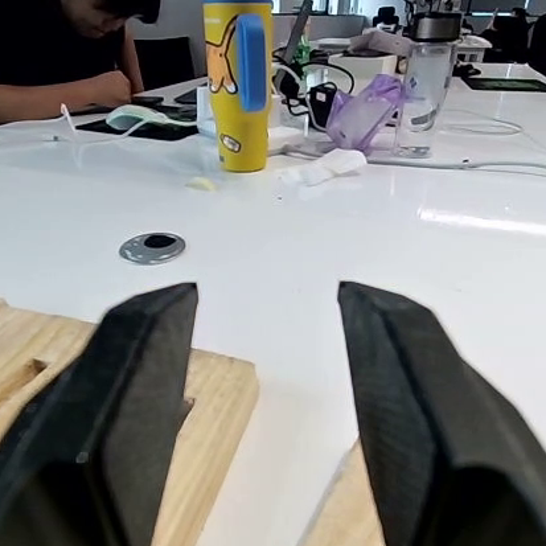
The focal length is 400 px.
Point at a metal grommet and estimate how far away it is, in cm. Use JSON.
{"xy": [148, 249], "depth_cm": 36.2}
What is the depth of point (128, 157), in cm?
61.6
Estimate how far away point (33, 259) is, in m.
0.35
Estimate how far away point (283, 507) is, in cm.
16.8
